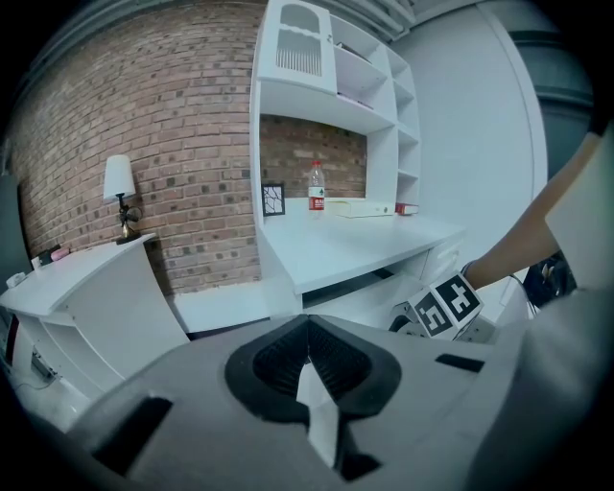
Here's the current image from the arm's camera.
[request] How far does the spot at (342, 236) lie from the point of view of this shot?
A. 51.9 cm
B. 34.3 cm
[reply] B
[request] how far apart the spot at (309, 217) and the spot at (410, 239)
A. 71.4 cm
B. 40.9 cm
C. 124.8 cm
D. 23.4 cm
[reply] B
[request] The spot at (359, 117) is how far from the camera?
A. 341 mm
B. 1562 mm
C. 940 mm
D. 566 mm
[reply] D
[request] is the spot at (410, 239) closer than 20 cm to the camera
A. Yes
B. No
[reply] B
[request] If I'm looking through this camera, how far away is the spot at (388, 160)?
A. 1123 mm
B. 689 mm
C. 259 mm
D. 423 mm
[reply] B
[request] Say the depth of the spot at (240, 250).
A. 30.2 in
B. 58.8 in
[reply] A
